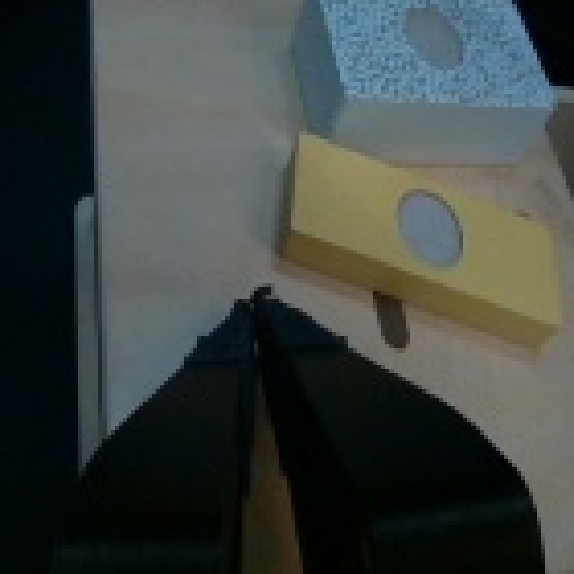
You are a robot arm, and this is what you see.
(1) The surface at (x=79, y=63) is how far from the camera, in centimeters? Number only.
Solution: 33.2
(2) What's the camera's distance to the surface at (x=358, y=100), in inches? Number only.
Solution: 6.0
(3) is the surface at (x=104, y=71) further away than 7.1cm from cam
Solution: yes
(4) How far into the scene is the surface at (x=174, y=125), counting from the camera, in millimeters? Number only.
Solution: 157
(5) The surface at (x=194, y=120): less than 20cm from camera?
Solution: yes
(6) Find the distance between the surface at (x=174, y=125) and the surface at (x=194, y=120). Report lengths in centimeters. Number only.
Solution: 0.6
